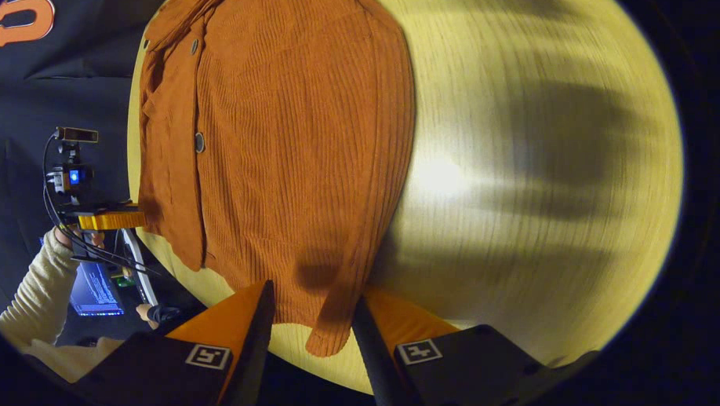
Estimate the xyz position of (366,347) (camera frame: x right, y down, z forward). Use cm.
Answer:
(0.6, 6.4, 8.4)

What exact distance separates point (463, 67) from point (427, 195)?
0.247 feet

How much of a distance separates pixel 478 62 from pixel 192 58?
27.8 cm

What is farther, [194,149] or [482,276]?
[194,149]

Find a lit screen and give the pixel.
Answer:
[94, 289]

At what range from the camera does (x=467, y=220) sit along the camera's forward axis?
0.118 meters

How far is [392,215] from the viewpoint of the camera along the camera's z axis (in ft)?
0.445

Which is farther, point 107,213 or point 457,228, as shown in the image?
point 107,213

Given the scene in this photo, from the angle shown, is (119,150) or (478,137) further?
(119,150)

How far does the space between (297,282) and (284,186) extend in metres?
0.074

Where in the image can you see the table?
(549, 124)

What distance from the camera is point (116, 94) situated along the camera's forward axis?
522 mm

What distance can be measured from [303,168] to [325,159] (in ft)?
0.057

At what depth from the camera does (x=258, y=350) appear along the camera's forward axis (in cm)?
7.6

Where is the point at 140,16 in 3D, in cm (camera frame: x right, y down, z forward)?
(-59.1, -60.3, 30.1)

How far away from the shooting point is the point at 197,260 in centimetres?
24.7

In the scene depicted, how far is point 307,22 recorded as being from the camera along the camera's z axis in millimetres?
124

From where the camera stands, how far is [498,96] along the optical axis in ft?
0.318

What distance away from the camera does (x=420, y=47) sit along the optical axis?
10.7 centimetres
